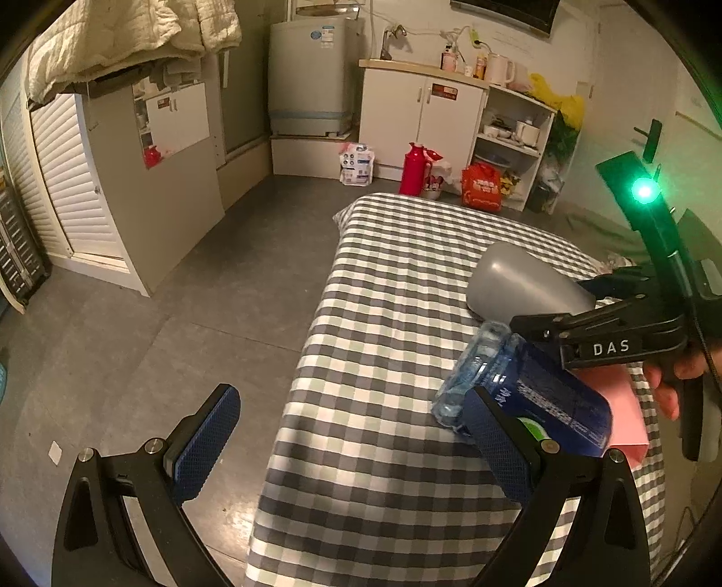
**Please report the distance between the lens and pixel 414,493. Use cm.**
13.7 centimetres.

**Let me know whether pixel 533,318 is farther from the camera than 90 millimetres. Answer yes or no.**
Yes.

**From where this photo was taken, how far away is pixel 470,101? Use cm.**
116.6 centimetres.

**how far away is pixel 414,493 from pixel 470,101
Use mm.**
1793 millimetres.

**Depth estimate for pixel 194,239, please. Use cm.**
109.9 centimetres.

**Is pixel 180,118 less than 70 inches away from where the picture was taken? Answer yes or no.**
Yes.

